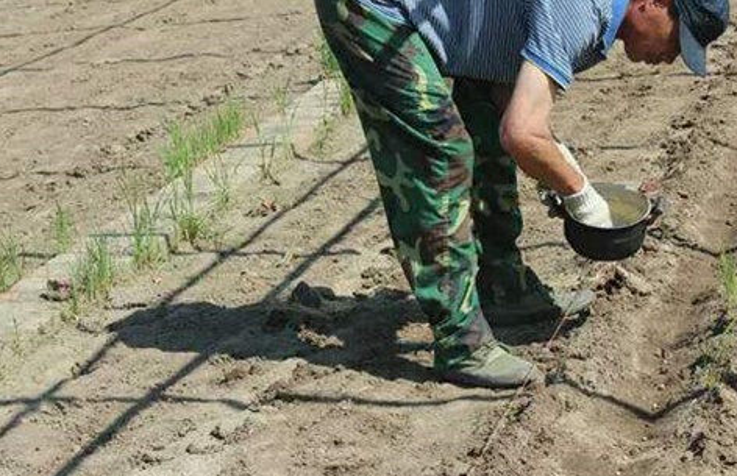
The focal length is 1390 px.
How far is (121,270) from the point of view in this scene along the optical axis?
4974 mm

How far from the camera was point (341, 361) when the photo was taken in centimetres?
414

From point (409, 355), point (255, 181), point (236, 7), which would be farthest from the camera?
point (236, 7)

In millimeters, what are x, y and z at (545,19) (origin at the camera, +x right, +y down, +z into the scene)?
(430, -531, 3362)

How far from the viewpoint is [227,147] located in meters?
6.24

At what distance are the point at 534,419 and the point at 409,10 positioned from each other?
3.65 feet

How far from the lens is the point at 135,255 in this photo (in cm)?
502

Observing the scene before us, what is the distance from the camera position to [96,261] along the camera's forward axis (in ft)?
15.8

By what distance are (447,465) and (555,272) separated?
1284mm

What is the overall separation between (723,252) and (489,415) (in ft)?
4.57

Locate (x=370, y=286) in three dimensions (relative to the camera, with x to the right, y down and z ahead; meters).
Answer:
(0.01, 0.16, 4.65)

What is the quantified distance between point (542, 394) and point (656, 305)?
0.77m

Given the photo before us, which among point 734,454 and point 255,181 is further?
point 255,181

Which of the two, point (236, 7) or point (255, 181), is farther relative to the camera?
point (236, 7)

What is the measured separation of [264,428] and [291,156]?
2.42 m

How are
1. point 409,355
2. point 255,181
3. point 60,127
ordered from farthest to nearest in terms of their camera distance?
point 60,127, point 255,181, point 409,355

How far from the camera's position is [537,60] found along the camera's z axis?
3339 mm

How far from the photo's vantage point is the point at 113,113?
7.18 meters

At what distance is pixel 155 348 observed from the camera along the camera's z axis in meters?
4.35

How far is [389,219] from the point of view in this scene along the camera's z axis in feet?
12.5

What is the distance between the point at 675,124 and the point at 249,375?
2.62 meters

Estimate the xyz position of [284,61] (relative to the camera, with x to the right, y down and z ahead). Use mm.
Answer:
(-462, -975, 7696)

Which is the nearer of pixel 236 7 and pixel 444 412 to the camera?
pixel 444 412
